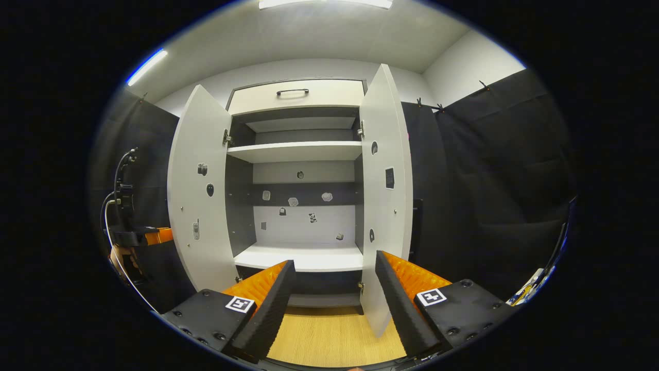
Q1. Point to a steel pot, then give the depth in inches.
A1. The camera can't see the steel pot from here.

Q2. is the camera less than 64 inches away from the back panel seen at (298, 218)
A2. Yes

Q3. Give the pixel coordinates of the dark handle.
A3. (293, 90)

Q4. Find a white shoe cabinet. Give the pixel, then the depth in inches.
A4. (298, 152), 22.6 inches

